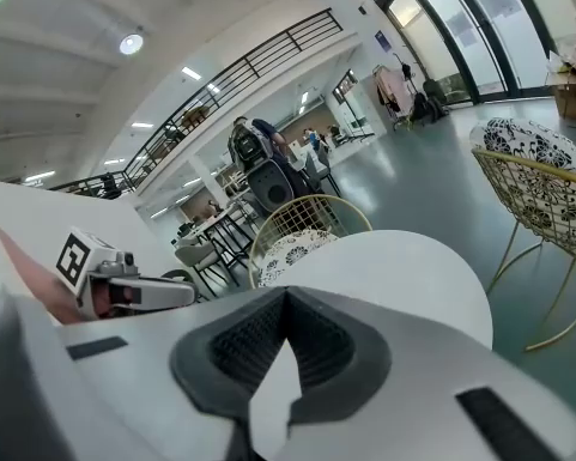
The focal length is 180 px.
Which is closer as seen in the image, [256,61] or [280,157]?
[280,157]

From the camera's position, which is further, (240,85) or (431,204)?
(240,85)

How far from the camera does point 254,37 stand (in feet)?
9.433

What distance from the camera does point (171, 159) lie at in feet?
13.693

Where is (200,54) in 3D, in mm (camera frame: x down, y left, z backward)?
(-4244, 2225, -2948)

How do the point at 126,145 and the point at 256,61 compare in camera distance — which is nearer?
the point at 256,61

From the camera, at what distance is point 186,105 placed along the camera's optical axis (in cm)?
377.4

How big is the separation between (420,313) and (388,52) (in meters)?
4.742

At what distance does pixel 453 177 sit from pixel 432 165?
44.9cm

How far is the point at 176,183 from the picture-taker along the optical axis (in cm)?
484.5

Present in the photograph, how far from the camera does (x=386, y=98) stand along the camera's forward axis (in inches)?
121.14

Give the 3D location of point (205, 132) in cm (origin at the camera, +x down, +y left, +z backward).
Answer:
(-242.8, 212.2, -392.3)

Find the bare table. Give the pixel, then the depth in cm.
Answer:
(412,258), 31.6 cm

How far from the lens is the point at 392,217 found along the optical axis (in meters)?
1.628

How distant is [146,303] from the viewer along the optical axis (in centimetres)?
17.7

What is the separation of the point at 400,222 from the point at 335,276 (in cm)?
142.7

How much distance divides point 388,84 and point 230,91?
3.689m

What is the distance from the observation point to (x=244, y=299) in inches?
3.77
